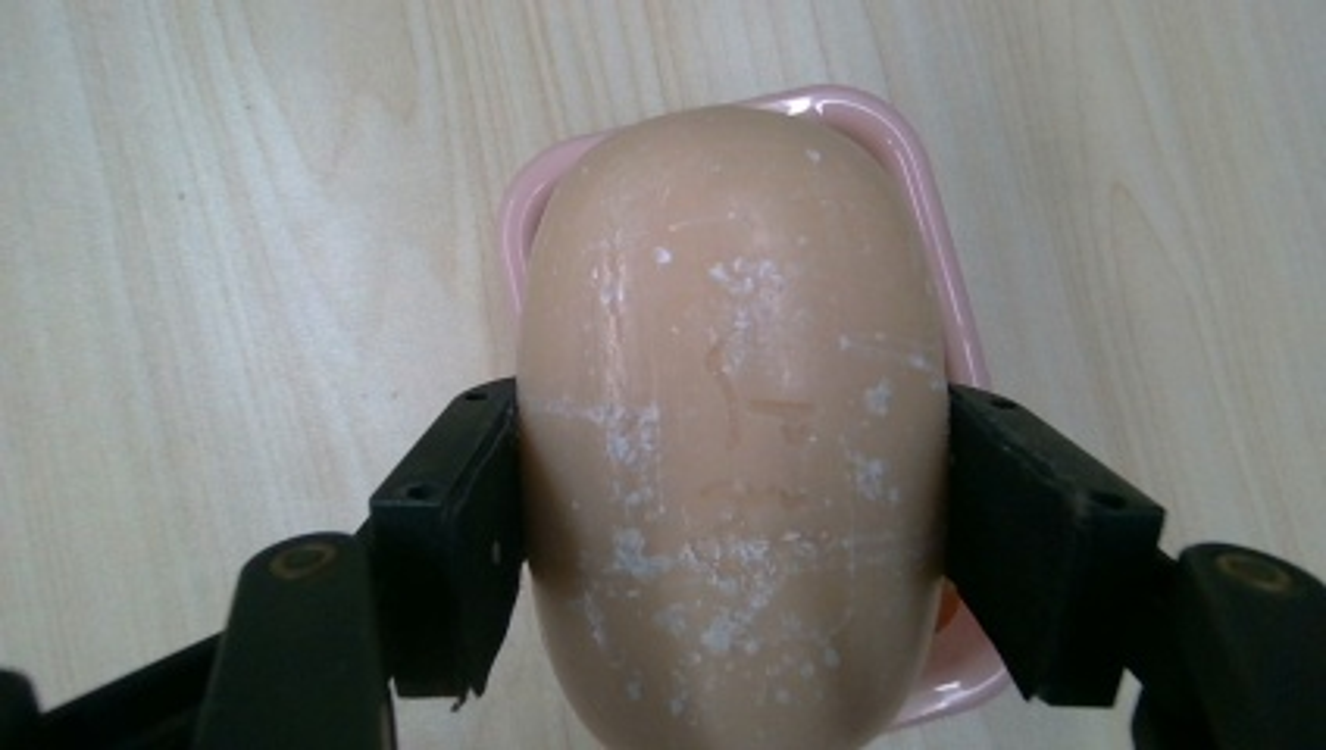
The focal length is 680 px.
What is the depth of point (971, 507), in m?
0.08
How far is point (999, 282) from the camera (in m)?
0.16
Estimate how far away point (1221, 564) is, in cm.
6.2
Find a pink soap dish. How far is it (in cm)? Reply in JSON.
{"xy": [964, 676], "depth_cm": 12.5}
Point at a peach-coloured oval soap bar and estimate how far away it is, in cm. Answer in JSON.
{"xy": [733, 398], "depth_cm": 6.9}
